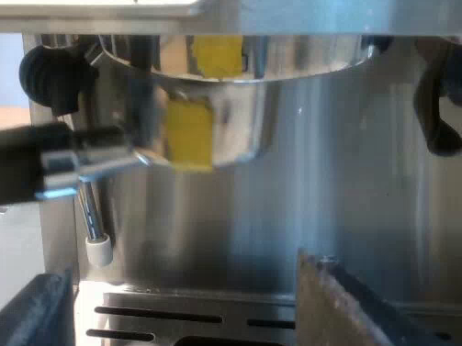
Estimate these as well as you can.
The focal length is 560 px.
Comparing the black knob with the slotted metal drip tray, the object at greater depth is the slotted metal drip tray.
The estimated width of the black knob is 2.7 centimeters.
From the slotted metal drip tray at (150, 329) to the black knob at (53, 77) it is 13.0 centimeters.
